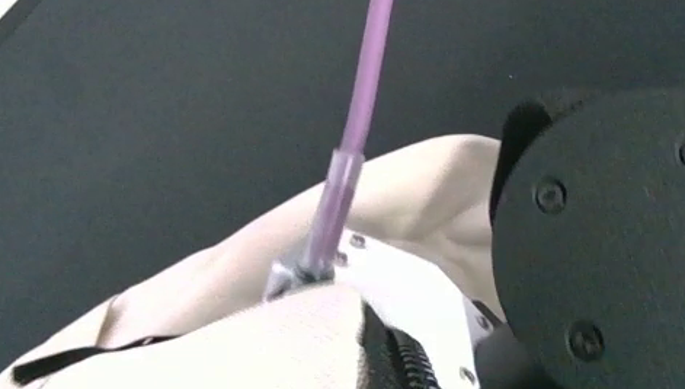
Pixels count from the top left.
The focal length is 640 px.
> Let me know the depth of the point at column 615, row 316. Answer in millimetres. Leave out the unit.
107
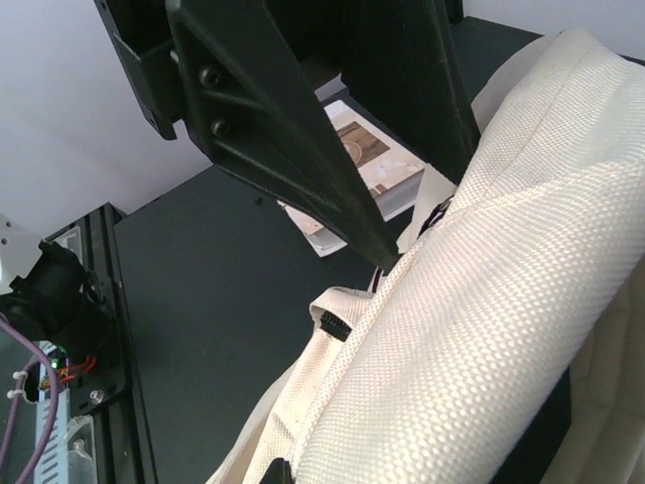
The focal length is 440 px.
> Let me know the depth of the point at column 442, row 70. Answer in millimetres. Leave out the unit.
129
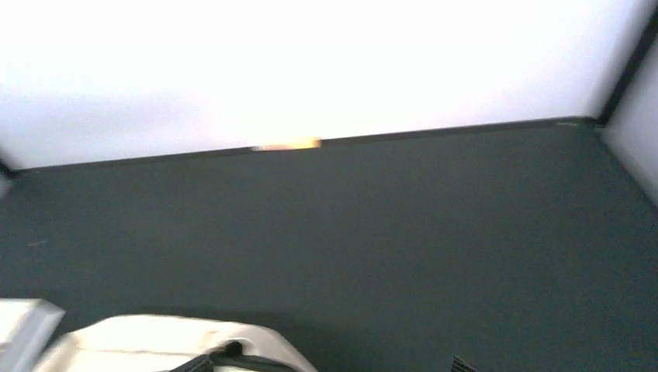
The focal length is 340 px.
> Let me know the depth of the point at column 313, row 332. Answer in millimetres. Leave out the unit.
380
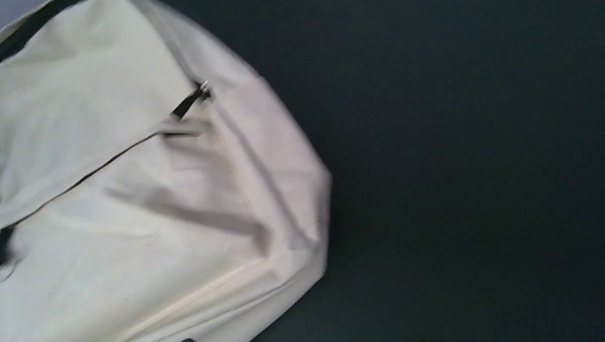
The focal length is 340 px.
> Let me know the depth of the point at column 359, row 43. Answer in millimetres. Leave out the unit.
441
